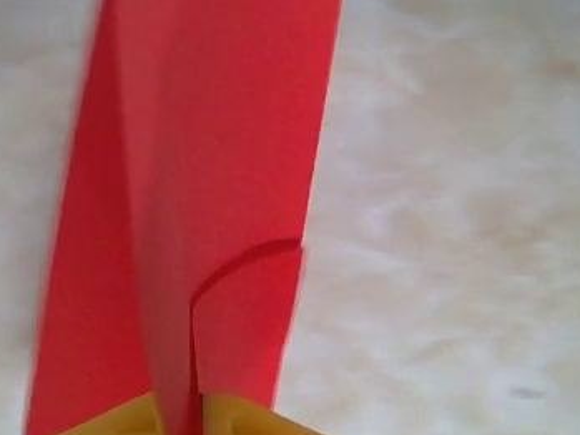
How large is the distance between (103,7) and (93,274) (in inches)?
4.35

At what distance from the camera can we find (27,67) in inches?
9.77

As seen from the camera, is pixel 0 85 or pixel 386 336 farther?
pixel 386 336

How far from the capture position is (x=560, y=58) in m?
0.330

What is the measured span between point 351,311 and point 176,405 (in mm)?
209

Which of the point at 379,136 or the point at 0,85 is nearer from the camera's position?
the point at 0,85

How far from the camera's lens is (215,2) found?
278 millimetres

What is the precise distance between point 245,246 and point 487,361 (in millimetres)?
121

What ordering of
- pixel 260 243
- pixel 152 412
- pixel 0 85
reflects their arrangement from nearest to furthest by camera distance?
1. pixel 152 412
2. pixel 0 85
3. pixel 260 243

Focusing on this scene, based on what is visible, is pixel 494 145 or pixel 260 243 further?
pixel 494 145

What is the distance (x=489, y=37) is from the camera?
0.318 meters

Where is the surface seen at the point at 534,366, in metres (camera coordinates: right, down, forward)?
(0.109, 0.067, 0.316)

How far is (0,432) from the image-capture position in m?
0.239

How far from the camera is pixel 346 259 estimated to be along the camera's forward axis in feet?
0.947

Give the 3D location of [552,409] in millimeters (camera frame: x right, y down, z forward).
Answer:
(117, 86, 317)

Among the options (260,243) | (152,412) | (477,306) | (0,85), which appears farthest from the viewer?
(477,306)

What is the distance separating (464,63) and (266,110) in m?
0.097

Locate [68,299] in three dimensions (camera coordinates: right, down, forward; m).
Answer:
(-0.087, 0.033, 0.250)

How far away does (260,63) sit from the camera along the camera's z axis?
285mm

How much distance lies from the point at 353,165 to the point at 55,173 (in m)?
0.127

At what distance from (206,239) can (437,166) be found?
11.0 centimetres

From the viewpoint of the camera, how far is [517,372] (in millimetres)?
313

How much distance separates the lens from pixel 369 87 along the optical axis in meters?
0.297
